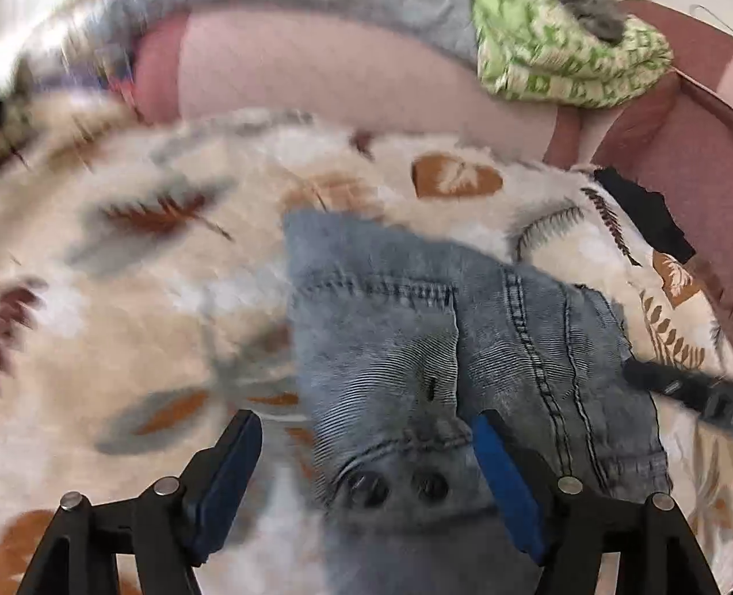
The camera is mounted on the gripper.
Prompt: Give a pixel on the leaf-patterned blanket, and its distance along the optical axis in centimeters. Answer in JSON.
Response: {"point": [78, 330], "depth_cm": 16.2}

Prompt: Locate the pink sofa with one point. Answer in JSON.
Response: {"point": [366, 78]}

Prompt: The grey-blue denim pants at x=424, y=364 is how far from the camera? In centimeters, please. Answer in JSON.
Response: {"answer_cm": 14.7}

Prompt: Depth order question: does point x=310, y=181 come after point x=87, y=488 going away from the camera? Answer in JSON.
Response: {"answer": true}

